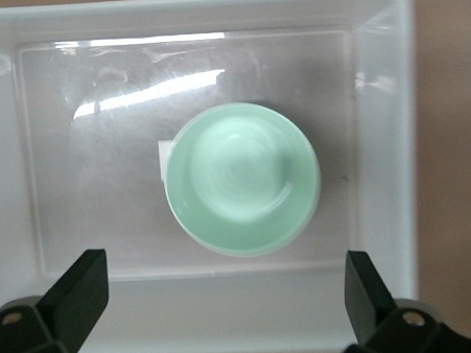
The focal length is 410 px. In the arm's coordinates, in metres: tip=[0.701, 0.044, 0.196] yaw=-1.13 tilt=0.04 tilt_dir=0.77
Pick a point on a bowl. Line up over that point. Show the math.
Bowl: at (242, 175)
Going straight down, the gripper lands at: (243, 181)
Offset right in the image ≈ -0.001 m
Offset up in the image ≈ 0.005 m
Image right, in the arm's axes = (cos(yaw), sin(yaw)) = (cos(-1.13), sin(-1.13)) = (0.427, -0.904)
Image up, in the arm's axes = (-sin(yaw), cos(yaw)) = (0.904, 0.427)
Move = offset right * image right + offset up * image up = -0.001 * (0.427, -0.904) + 0.005 * (0.904, 0.427) = (0.004, 0.003) m
Target = tip + move = (0.701, 0.044) + (0.004, 0.003) = (0.705, 0.047) m
Length of the move = sqrt(0.004^2 + 0.003^2) = 0.005 m
Already lined up (within 0.02 m)? 0.005 < 0.02, so yes
